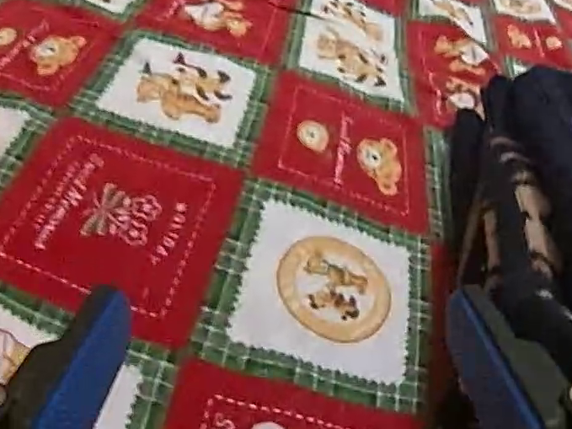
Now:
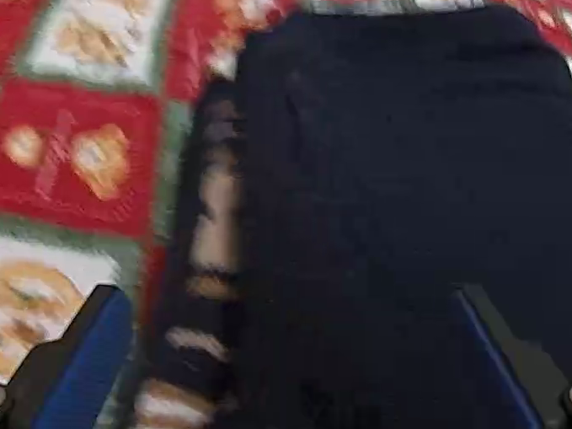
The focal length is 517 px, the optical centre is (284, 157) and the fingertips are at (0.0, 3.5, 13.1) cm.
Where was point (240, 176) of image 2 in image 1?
[539, 189]
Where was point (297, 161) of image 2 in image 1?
out of view
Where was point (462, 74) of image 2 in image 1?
out of view
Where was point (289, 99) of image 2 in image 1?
out of view
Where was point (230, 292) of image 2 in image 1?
[552, 280]
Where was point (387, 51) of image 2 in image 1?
out of view
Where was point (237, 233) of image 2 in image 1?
[549, 235]
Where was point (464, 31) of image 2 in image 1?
out of view
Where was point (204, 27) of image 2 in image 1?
[434, 64]
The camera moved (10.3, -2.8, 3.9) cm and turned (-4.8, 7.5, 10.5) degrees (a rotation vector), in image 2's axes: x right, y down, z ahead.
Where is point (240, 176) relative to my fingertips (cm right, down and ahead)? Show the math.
Same point in image 1: (539, 189)
Lens distortion: too large to triangulate
Depth by eye: about 18.5 cm
Right of the camera = (x - centre x) * depth / focal length = (240 - 284) * 18.5 / 517 = -1.6 cm
Down from the camera = (y - centre y) * depth / focal length = (176 - 157) * 18.5 / 517 = 0.7 cm
Offset = (right, down, depth) - fingertips = (-1.6, 0.7, 18.5) - (0.0, 3.5, 13.1) = (-1.6, -2.8, 5.4) cm
Between the fingers? no
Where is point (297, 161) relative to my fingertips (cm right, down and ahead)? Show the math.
Same point in image 1: out of view, so can't triangulate
Depth by eye: about 19.2 cm
Right of the camera = (x - centre x) * depth / focal length = (297 - 284) * 19.2 / 517 = 0.5 cm
Down from the camera = (y - centre y) * depth / focal length = (161 - 157) * 19.2 / 517 = 0.1 cm
Offset = (right, down, depth) - fingertips = (0.5, 0.1, 19.2) - (0.0, 3.5, 13.1) = (0.5, -3.4, 6.1) cm
Between the fingers? no
